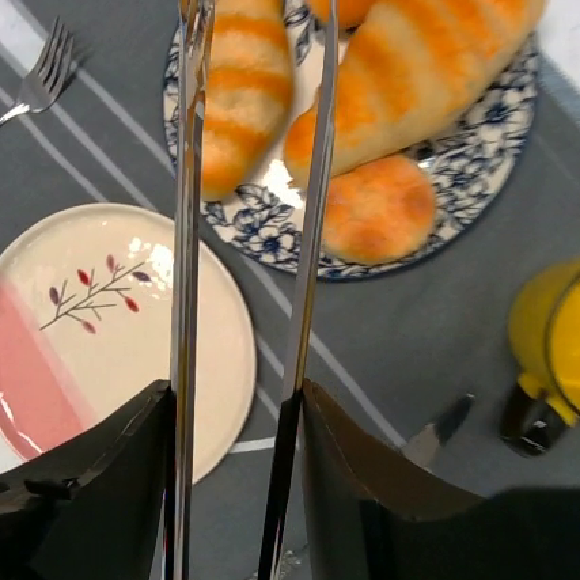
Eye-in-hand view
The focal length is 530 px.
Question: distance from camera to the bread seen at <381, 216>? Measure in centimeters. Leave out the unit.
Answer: 28.8

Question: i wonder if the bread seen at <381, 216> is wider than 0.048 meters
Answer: Yes.

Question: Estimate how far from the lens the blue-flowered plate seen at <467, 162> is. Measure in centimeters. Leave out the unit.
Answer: 31.0

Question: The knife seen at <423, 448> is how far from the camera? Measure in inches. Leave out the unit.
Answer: 13.4

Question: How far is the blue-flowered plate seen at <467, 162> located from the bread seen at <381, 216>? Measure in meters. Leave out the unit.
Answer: 0.071

